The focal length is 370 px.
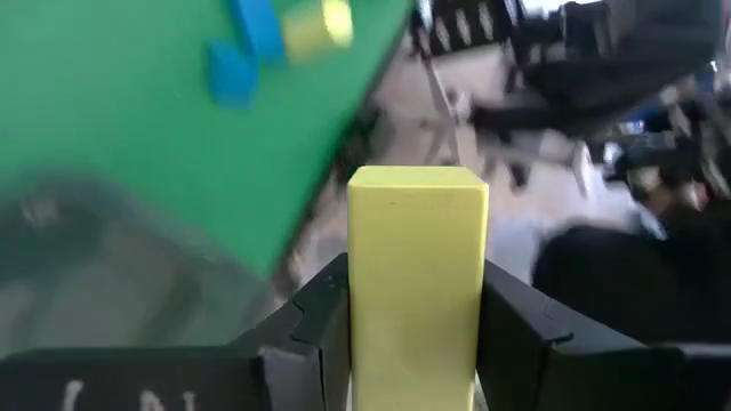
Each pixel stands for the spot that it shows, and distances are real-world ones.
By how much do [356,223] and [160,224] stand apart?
0.752 feet

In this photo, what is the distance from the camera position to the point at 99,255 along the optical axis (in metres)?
0.231

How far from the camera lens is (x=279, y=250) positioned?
1.094 feet

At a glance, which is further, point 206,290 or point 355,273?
point 206,290

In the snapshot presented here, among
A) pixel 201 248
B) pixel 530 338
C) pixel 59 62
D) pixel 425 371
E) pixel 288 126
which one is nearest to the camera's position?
pixel 530 338

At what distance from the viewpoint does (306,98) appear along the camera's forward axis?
34.6 cm

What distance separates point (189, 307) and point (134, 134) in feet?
0.423

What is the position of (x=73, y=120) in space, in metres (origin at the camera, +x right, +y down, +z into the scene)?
(-0.175, -0.053, 0.217)

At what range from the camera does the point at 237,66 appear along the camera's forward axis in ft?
0.896

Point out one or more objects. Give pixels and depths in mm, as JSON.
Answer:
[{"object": "yellow bar block", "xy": [417, 284], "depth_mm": 81}]

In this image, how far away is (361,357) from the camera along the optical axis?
85 millimetres

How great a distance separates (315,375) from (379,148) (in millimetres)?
313

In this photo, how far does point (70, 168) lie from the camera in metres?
0.217

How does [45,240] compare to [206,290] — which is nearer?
[45,240]

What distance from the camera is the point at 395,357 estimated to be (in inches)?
3.35

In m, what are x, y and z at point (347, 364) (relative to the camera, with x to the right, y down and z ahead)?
(-0.005, 0.037, 0.089)

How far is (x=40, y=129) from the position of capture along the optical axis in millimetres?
207
